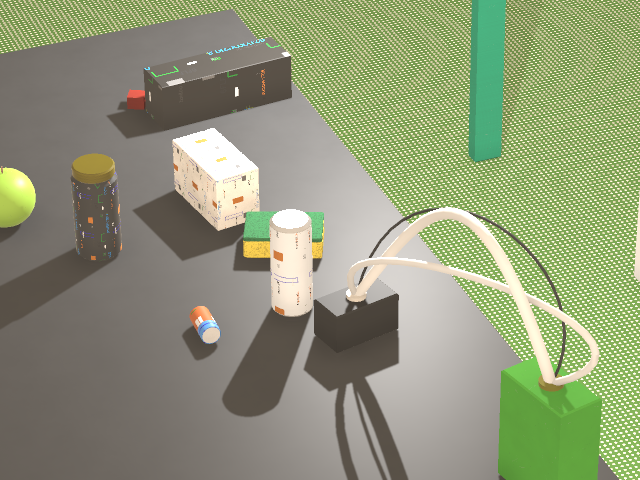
The block at column 136, row 99 lies at a distance from the box at column 215, row 178 of about 0.36 m.
The distance between the lens and the block at column 136, row 99 is 3.54 m.
For the battery at column 205, row 325 versus the spot at column 370, row 104, the deeper object is the spot at column 370, row 104.
